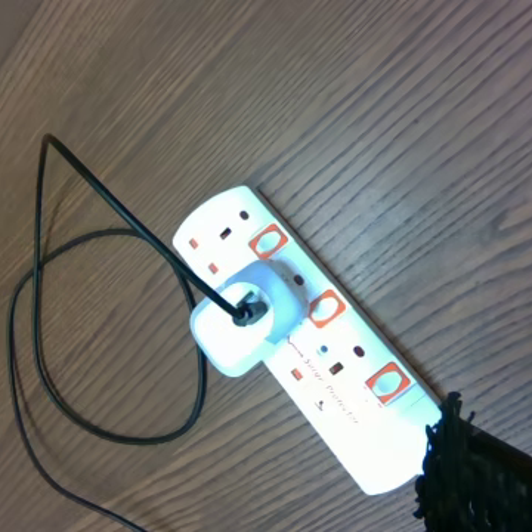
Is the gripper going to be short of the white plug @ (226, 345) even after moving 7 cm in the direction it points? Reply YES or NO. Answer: YES
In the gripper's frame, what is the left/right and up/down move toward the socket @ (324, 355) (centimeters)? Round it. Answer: 7 cm to the right; 10 cm down
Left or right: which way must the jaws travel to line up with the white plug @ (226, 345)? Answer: Right
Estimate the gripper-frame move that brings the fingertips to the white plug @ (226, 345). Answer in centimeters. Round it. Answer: 1 cm to the right; 9 cm down; 17 cm forward
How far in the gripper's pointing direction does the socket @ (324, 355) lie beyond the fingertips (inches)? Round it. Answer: 7 in
